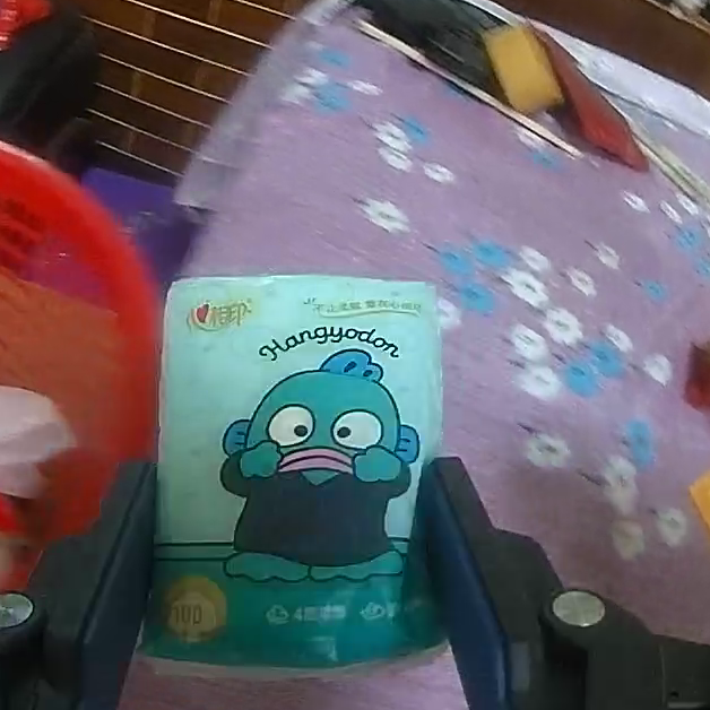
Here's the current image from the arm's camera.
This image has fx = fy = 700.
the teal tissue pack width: 1.7 inches.
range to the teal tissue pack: 4.6 inches.
